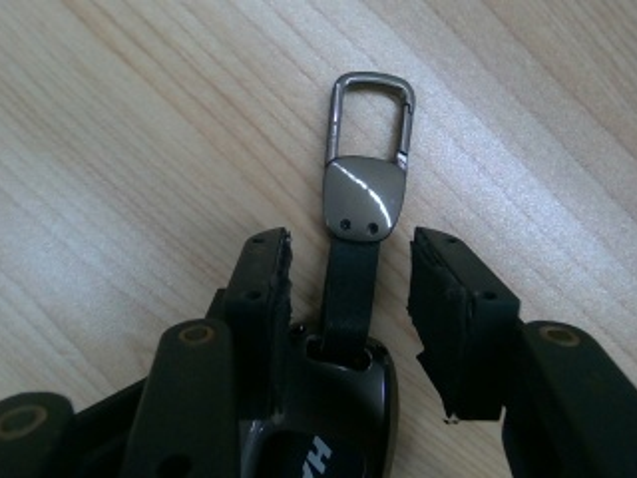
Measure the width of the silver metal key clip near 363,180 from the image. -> Roughly 2.0cm
